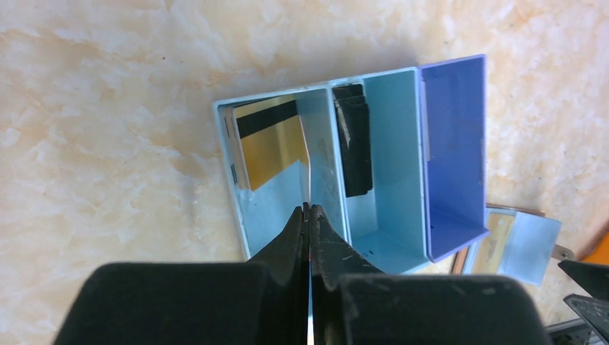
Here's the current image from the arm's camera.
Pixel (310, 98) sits 221 mm from the camera.
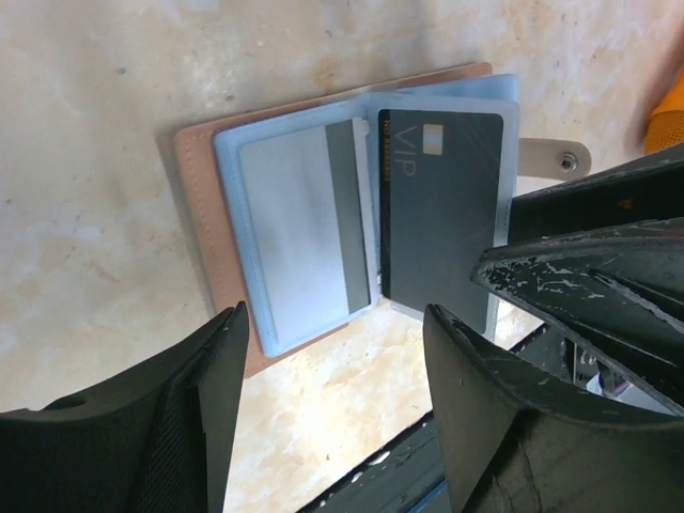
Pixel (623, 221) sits 157 mm from the camera.
